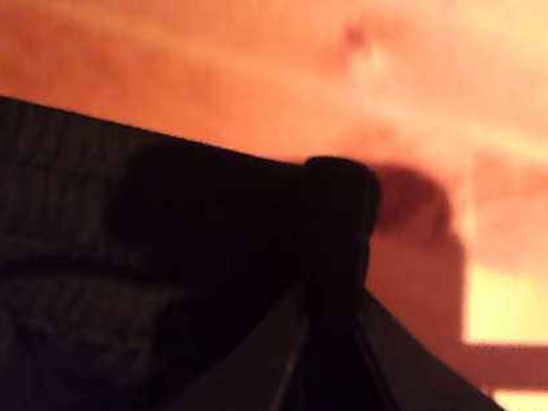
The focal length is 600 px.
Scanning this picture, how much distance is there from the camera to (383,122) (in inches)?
9.67

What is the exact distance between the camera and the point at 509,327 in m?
0.22

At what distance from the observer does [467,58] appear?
247 mm

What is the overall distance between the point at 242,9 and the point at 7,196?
0.423ft

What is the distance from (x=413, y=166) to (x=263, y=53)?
0.275ft

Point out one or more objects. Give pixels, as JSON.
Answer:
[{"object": "shorts", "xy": [21, 247]}]

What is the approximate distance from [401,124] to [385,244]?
0.05m

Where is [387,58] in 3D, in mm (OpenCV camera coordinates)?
(49, -64, 253)

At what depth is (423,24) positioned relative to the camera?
25.4 centimetres

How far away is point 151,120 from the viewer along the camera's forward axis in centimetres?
26.2

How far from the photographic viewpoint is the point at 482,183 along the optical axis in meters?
0.23

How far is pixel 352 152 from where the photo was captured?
244 millimetres

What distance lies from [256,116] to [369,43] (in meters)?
0.06

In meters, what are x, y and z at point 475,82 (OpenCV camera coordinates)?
(0.084, -0.052, 0.244)

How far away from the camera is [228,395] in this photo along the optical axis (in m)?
0.09
